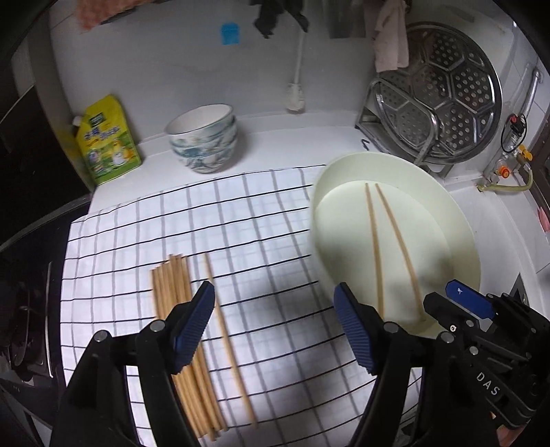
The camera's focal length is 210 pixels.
Query: Can you tell how far point 224,404 is from the camera in centimeters?
Result: 17.9 centimeters
Query: What's the camera's distance to point 325,258 in centimeters?
Result: 26.4 centimeters
Query: Say the depth of point 312,383. Report lengths in centimeters.
Result: 20.0 centimeters
Query: What's the as-the-crow-flies distance from point 325,258 to point 241,201 in centimeters?
Result: 15.8 centimeters
Query: What is the distance between the camera and point 167,82 in centimeters?
Result: 28.9 centimeters
